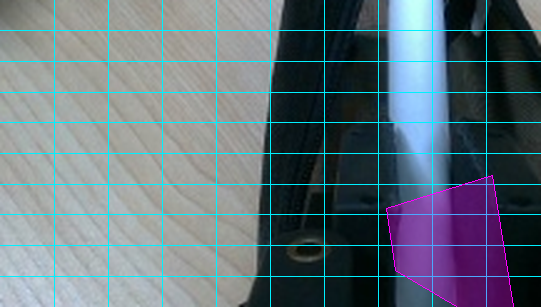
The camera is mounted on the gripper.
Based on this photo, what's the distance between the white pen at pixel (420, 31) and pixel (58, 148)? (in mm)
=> 148 mm
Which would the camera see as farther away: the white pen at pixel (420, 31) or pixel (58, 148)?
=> Pixel (58, 148)
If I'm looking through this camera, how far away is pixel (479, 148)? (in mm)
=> 86 mm
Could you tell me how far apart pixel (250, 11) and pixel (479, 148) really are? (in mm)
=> 166 mm
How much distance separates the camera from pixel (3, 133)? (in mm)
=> 221 mm
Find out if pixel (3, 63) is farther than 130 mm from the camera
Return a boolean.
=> True
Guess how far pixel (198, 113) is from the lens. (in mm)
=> 215 mm
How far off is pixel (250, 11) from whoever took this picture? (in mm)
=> 235 mm
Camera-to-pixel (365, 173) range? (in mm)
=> 84 mm
